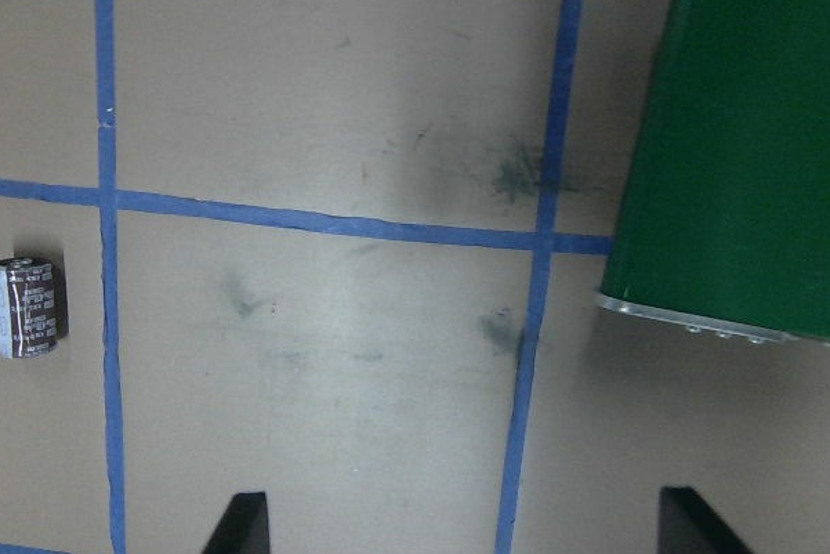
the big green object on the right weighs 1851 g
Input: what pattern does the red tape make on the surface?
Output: the tape is blue, and it makes a grid
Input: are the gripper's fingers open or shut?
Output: they're open, with a wide gap between them.
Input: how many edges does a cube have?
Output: 12 edges
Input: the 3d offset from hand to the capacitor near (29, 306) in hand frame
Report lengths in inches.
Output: left by 8.6, up by 0.8, forward by 7.5
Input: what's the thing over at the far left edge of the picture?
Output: it's a small dark brown cylinder with pale printing on it, like a capacitor.
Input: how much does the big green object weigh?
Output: 1851 g
